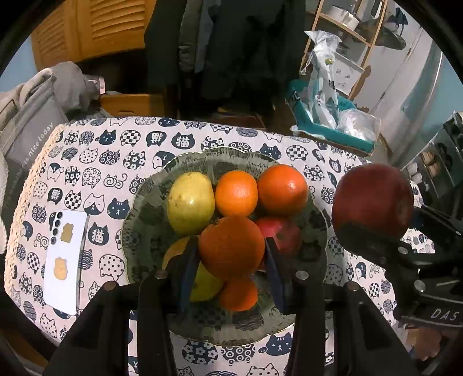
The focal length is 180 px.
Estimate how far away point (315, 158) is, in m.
0.299
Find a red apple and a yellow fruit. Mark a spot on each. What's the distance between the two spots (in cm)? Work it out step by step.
Red apple: pixel (373, 196), depth ≈ 8.3 cm
Yellow fruit: pixel (190, 199), depth ≈ 19.1 cm
Offset in the image plane ≈ 13.2 cm
Depth offset = 19.1 − 8.3 = 10.8 cm
Total distance = √(offset in the image plane² + depth offset²) = √(13.2² + 10.8²) = 17.1 cm
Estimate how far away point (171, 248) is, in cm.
17.0
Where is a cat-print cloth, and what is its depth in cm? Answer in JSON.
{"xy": [94, 170], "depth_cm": 23.7}
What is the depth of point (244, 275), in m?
0.100
